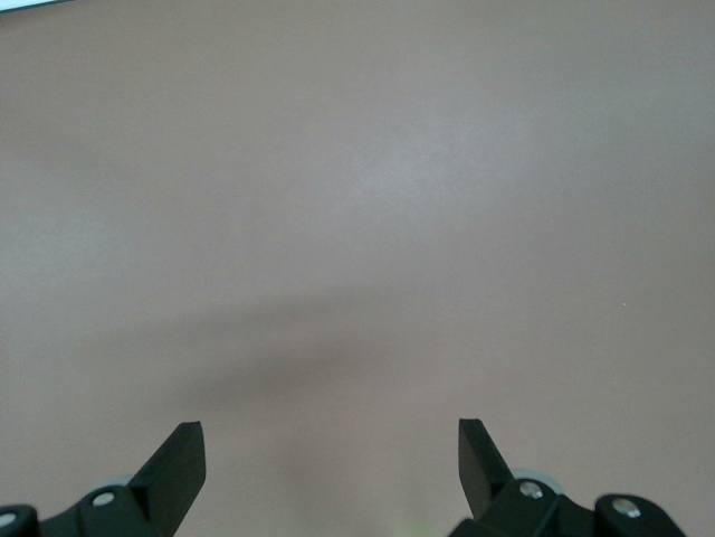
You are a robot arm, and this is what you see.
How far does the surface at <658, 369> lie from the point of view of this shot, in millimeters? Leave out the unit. 664
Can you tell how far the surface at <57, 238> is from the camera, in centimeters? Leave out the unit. 65.8
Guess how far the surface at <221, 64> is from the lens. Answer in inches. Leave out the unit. 24.8
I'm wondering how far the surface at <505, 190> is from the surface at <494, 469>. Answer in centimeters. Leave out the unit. 58.3
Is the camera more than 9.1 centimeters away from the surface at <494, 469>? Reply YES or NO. YES
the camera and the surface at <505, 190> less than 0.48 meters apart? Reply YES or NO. NO
